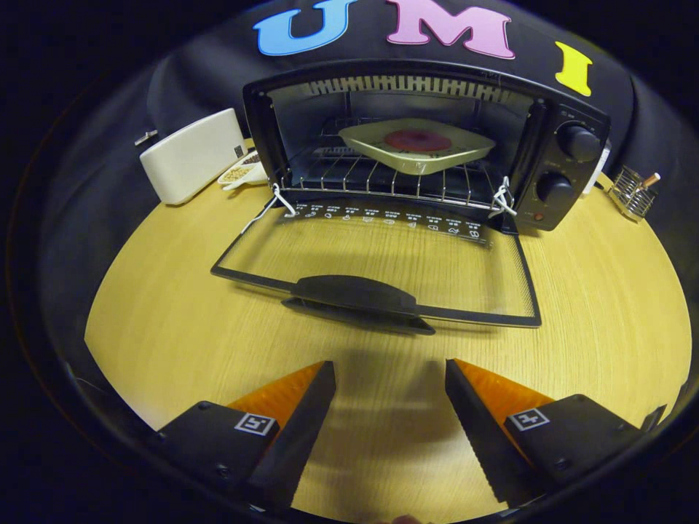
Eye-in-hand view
Prompt: The point at (456,196) further away than the black handle at (358,295)? Reply YES or NO.
Response: YES

Prompt: The point at (354,254) further away than the point at (375,321)? Reply YES or NO.
Response: YES

Prompt: The point at (424,273) further away than the point at (344,191)? Reply YES or NO.
Response: NO

Prompt: What's the depth to the point at (365,360)? A rough figure will do. Tell me briefly.
Response: The range from the camera to the point at (365,360) is 17 centimetres.

Prompt: Between the point at (341,412) and the point at (424,273), what's the distance? A rough figure will do. Tell me briefly.
Response: The point at (341,412) and the point at (424,273) sit about 15 centimetres from each other.

Prompt: Quick one: depth of the point at (341,412)? A rough figure will do. Tell me briefly.
Response: The distance from the camera to the point at (341,412) is 14 centimetres.

